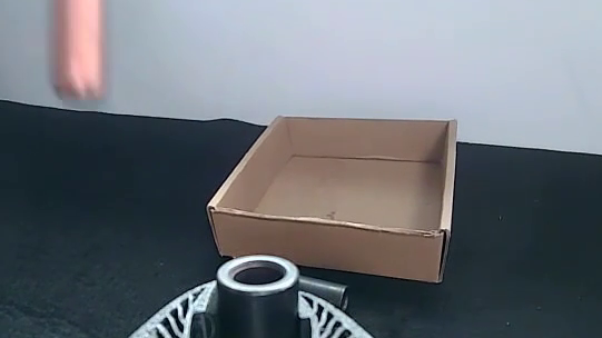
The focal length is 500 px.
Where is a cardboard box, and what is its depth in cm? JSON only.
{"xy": [328, 194], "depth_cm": 43.2}
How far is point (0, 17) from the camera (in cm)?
65.2
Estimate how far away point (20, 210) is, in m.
0.482
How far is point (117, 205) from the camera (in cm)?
46.6
